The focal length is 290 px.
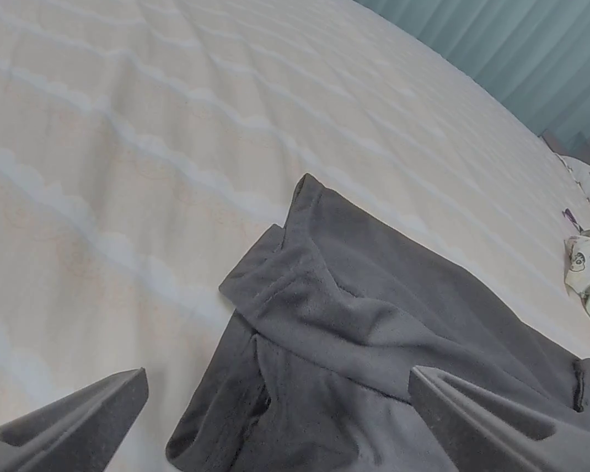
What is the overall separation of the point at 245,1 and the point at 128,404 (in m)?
0.598

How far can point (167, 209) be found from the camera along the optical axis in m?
0.161

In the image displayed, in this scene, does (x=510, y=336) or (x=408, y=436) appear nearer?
(x=408, y=436)

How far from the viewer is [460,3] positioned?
99.7cm

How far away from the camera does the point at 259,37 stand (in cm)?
34.3

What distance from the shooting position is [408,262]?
0.211 m

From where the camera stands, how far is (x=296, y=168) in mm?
225

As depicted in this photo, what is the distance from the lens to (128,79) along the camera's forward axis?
0.666 feet

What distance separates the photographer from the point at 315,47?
1.305 ft

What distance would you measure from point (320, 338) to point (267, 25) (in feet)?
1.506

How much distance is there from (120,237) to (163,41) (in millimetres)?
246

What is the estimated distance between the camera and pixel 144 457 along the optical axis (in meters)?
0.093

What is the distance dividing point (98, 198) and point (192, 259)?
6.7cm

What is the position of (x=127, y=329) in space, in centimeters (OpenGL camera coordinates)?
(-7.8, -4.4, -11.8)

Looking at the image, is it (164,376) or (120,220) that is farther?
(120,220)

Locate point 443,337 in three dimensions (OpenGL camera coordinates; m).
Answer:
(0.104, -0.070, -0.182)

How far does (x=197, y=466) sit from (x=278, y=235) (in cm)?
12.4

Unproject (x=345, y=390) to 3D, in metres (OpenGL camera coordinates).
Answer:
(0.026, -0.077, -0.133)

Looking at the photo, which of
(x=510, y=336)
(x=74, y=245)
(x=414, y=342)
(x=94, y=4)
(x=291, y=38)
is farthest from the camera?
(x=291, y=38)

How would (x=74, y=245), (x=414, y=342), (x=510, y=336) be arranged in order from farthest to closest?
1. (x=510, y=336)
2. (x=414, y=342)
3. (x=74, y=245)

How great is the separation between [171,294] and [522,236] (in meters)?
0.462

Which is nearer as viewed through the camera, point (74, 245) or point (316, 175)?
point (74, 245)

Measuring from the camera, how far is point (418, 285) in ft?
0.665
